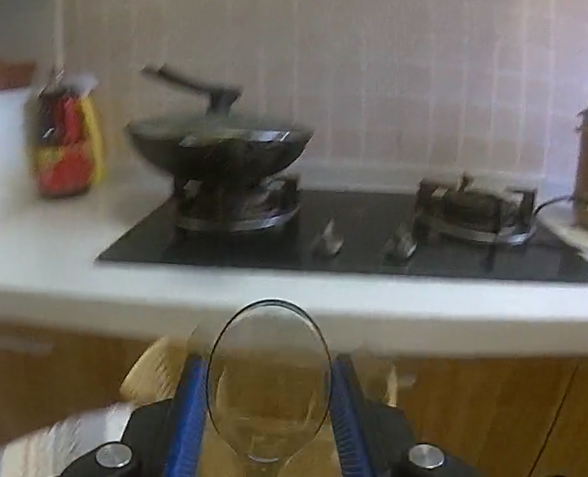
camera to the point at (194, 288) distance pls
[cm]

52.2cm.

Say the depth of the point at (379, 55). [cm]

93.3cm.

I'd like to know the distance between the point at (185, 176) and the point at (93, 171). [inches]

16.3in.

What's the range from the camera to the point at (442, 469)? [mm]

72mm.

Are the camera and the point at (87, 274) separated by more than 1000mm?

No.

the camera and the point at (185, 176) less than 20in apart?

No.

